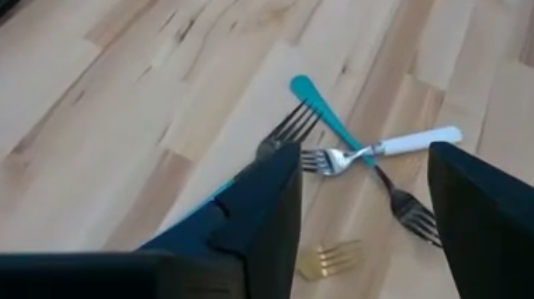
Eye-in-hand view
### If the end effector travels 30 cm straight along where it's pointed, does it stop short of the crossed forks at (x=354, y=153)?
no

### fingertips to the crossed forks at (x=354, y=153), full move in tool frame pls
1.5 cm to the right; 13.8 cm down; 25.8 cm forward

